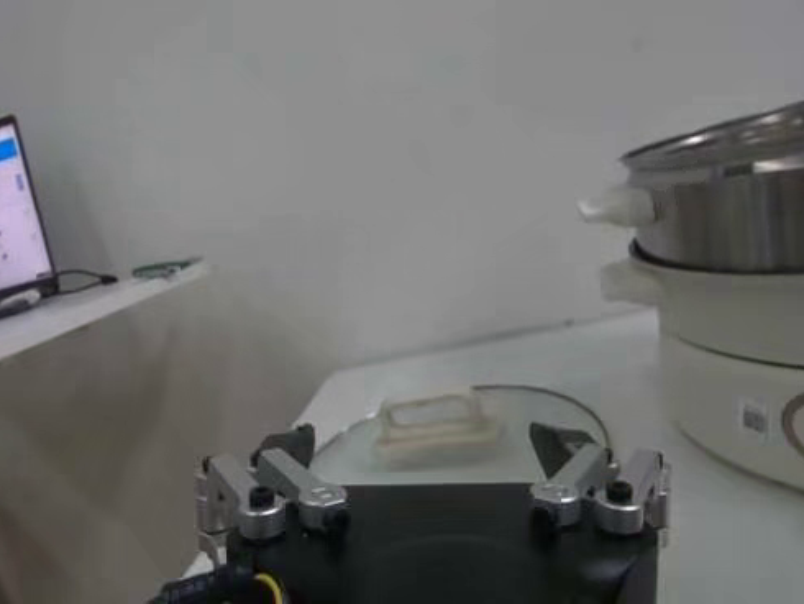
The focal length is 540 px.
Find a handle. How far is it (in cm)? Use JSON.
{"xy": [622, 209], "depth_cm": 37.3}
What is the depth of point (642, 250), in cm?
40.4
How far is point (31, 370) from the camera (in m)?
0.917
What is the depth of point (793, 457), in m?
0.319
